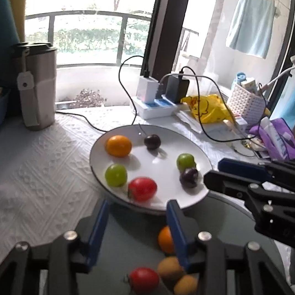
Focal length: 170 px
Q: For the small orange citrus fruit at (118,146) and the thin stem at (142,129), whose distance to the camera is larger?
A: thin stem
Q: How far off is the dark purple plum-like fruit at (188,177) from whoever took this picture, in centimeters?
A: 21.9
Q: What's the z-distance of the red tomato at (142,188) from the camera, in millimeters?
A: 189
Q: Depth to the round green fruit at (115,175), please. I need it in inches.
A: 8.0
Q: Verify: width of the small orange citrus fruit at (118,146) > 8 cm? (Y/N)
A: N.
